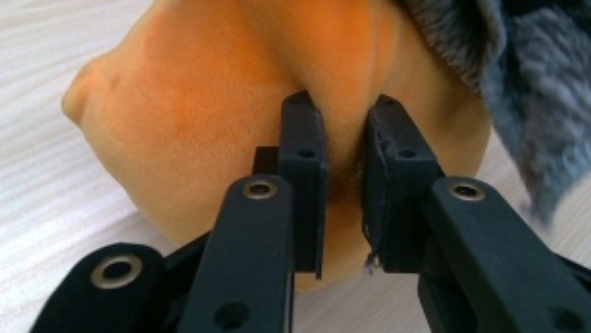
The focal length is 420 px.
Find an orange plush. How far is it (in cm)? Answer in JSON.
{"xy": [272, 22], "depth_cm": 11.5}
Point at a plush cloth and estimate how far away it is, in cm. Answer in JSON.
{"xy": [586, 72], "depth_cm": 8.5}
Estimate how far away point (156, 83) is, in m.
0.13
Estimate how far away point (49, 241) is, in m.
0.16
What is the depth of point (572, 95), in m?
0.08
